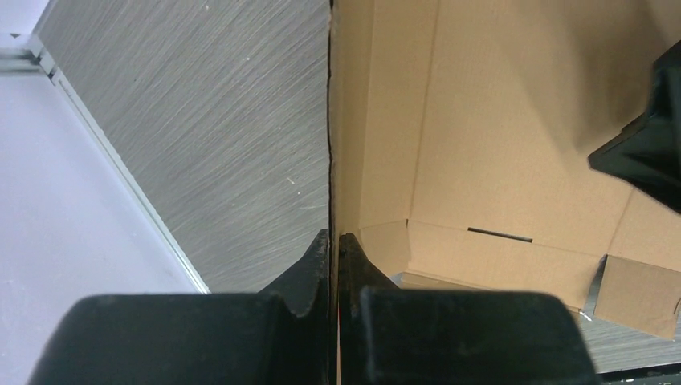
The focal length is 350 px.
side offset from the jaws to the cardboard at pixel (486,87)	Right by 5.1 inches.
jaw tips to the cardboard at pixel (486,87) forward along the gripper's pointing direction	7.2 inches.
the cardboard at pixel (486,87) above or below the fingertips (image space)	Above.
